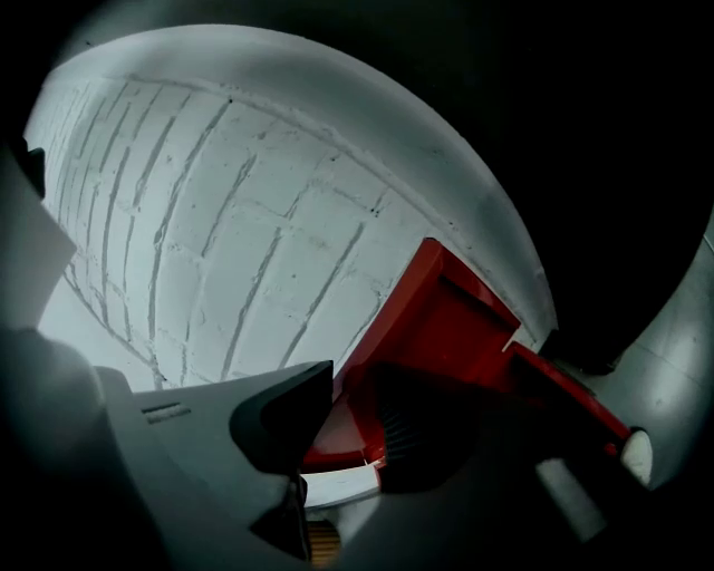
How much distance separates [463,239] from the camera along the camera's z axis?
0.493ft

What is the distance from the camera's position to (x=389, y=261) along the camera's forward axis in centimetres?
15.5

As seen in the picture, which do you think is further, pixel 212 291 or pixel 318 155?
pixel 212 291

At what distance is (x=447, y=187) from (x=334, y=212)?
0.100 meters

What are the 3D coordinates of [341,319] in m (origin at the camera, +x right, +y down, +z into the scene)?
(-0.016, 0.038, 0.168)

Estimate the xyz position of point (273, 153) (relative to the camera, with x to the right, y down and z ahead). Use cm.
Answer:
(-6.9, -10.6, 10.9)

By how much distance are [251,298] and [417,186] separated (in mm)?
182

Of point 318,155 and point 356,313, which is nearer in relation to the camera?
point 318,155

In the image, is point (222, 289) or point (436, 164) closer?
point (436, 164)

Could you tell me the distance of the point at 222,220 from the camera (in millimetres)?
119

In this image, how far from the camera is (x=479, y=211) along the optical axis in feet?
0.432

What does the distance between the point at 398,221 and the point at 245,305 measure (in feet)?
0.540

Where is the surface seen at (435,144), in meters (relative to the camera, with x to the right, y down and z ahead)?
(0.062, -0.110, 0.105)

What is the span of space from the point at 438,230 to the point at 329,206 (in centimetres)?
10.4

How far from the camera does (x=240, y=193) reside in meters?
0.116

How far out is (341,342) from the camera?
17.7 centimetres

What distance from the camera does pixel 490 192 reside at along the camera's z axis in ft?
0.401

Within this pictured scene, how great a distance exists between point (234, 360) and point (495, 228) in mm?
322

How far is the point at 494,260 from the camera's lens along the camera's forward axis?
0.159m

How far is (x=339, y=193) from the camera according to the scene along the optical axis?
12.9 centimetres

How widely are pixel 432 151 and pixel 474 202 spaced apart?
60 millimetres
